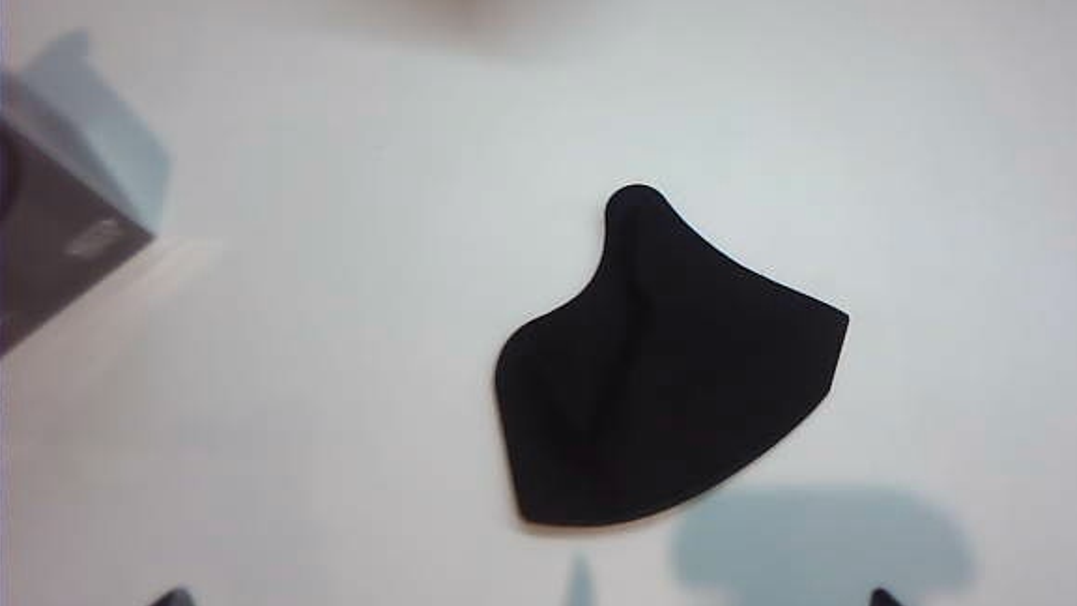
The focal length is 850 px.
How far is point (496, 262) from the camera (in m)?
0.335
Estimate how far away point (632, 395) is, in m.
0.298
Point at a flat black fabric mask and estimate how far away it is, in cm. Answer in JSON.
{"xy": [662, 363], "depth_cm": 30.2}
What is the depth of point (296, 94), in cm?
38.8
